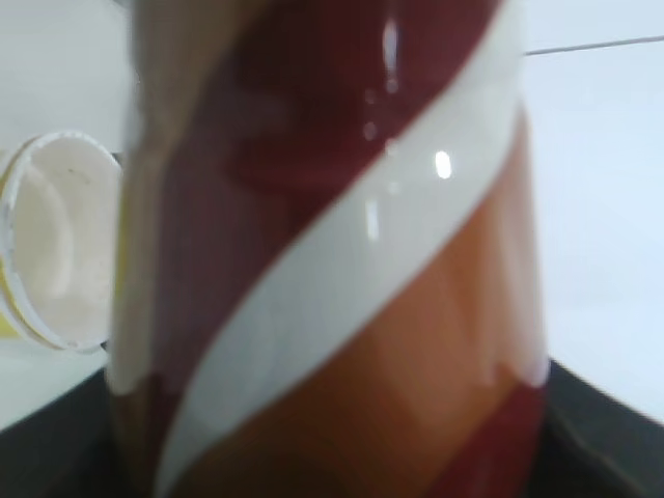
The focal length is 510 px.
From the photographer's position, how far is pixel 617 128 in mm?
473

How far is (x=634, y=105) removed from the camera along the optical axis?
18.68 inches
